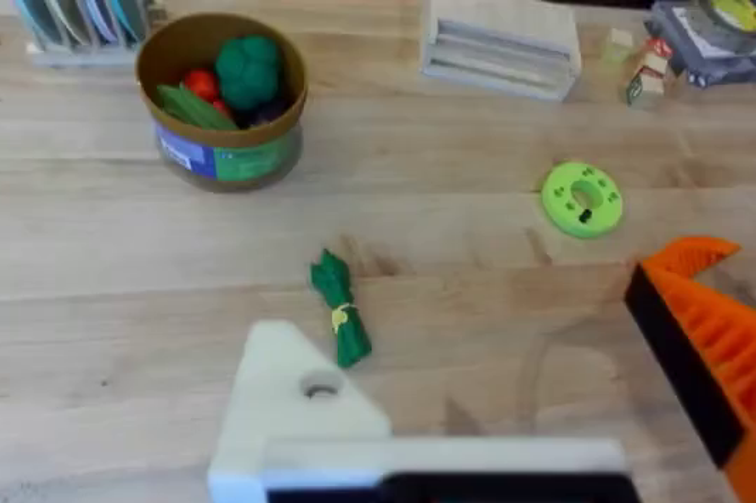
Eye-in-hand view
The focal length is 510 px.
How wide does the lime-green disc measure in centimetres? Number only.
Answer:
8.8
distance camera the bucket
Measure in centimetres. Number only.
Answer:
44.0
